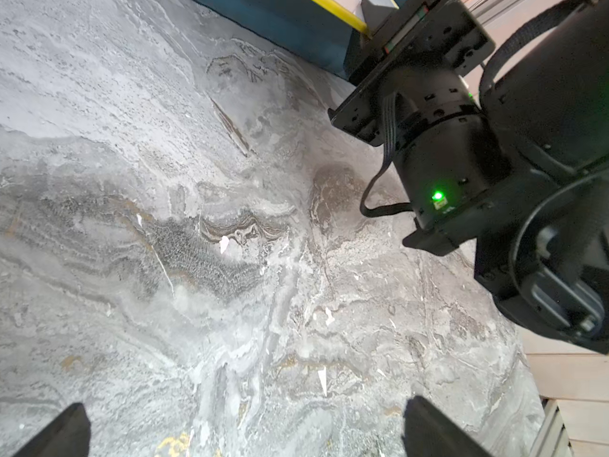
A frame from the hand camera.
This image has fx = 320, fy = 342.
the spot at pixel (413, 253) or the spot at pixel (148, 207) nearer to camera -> The spot at pixel (148, 207).
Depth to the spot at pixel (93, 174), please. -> 0.166m.
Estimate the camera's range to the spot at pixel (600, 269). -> 0.181m.
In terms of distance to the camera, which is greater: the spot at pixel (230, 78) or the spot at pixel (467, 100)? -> The spot at pixel (230, 78).
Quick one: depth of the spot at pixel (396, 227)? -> 0.414m.
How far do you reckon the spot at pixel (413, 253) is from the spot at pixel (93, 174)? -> 0.368m.
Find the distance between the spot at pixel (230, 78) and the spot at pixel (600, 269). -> 0.261m.
